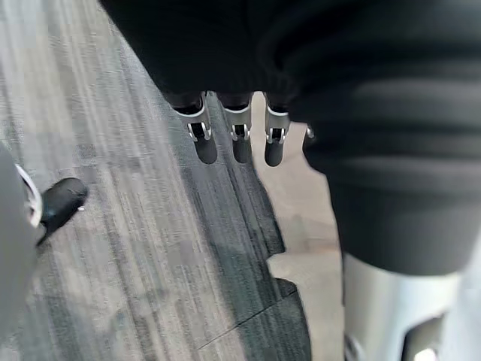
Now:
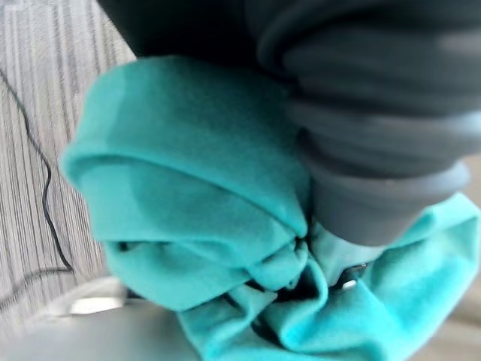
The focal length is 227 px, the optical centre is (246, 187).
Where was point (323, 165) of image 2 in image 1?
moved
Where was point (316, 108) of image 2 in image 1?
moved
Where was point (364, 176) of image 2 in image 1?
moved
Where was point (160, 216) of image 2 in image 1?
out of view
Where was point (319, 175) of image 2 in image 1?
moved
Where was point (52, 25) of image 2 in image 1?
out of view
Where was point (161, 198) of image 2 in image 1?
out of view
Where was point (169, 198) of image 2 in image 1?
out of view
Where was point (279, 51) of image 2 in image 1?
on the gripper
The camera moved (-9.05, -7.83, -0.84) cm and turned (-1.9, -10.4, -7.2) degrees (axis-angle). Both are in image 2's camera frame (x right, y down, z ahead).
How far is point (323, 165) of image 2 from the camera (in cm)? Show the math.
Match in image 1: it moved, so can't triangulate
Depth ≈ 7.5 cm
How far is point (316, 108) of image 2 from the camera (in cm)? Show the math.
Match in image 1: it moved, so can't triangulate
Depth ≈ 6.5 cm
